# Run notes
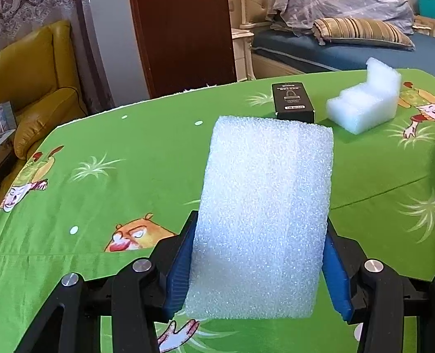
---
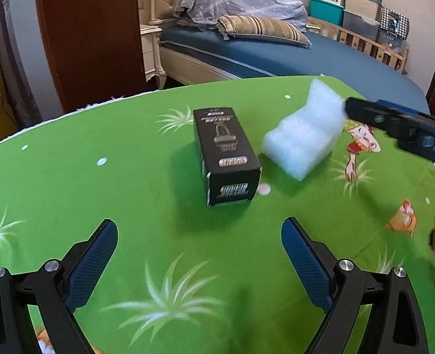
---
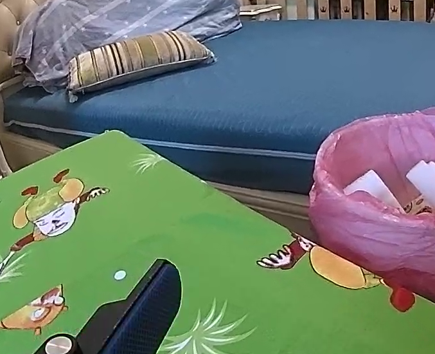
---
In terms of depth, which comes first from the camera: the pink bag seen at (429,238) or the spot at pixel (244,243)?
pink bag seen at (429,238)

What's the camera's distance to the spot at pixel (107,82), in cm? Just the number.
133.7

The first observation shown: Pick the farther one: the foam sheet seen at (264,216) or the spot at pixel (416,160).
spot at pixel (416,160)

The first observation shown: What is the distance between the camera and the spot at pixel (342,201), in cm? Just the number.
18.6

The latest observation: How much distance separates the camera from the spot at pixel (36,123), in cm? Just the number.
155.2

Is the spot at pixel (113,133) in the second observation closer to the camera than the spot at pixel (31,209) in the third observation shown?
yep

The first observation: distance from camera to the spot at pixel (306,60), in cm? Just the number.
122.5

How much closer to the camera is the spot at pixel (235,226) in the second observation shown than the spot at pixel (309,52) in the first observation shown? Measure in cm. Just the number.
102.0

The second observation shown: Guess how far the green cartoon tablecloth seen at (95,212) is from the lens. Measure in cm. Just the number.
15.9

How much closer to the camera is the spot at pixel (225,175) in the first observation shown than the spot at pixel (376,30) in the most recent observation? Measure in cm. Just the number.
157.3

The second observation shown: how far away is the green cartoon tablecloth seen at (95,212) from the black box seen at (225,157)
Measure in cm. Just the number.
11.8

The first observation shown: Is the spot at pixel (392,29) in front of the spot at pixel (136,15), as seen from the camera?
nope

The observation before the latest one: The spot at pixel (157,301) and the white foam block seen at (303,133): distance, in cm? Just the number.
18.7

